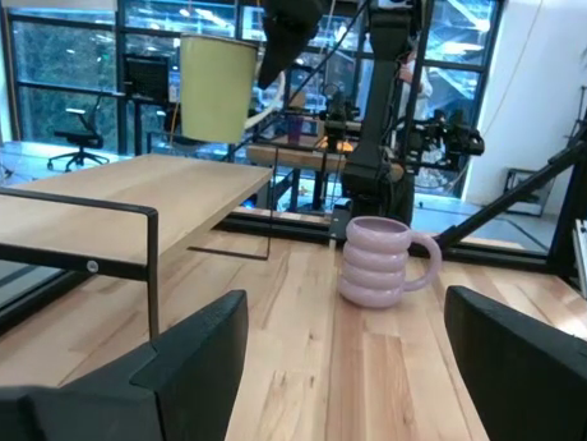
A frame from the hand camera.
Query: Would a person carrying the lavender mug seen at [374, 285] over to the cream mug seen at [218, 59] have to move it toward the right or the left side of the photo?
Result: Left.
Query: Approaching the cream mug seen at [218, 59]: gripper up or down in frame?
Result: Up.
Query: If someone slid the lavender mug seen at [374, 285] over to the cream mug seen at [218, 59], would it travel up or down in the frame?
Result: Up.
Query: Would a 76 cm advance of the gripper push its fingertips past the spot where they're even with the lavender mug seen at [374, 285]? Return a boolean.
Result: True
